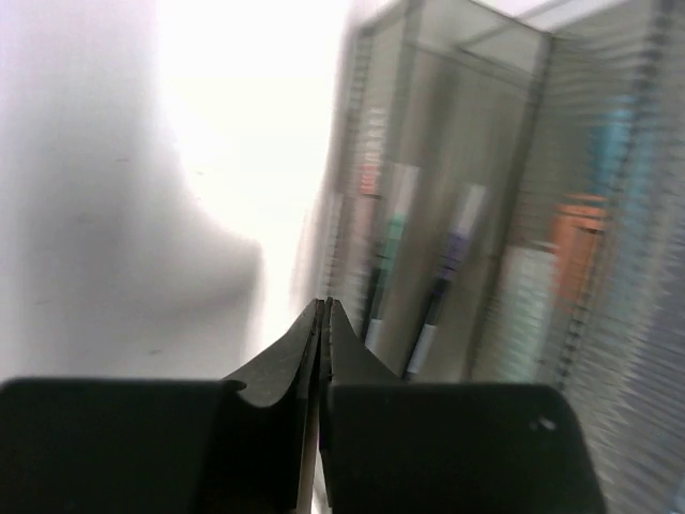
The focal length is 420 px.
Which has the lower depth value, the spot at (482,162) or point (18,150)?
Answer:
point (18,150)
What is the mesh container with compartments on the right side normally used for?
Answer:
It is normally used for holding and organising small items such as stationery.
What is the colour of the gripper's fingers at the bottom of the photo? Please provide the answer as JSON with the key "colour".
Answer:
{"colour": "black"}
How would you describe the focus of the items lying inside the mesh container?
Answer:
Blurry and out of focus
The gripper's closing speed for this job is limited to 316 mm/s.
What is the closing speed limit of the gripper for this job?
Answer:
316 mm/s
